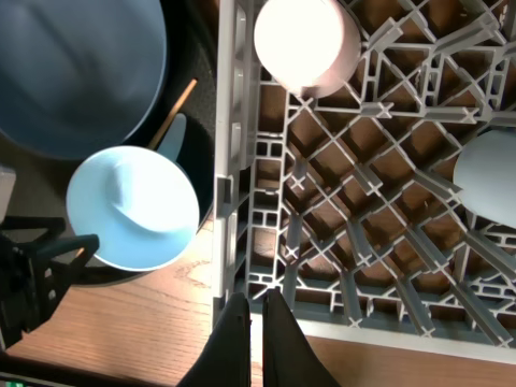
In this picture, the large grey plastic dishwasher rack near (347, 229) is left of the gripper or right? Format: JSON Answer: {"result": "right"}
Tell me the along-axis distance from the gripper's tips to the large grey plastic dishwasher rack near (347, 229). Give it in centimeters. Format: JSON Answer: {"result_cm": 20.1}
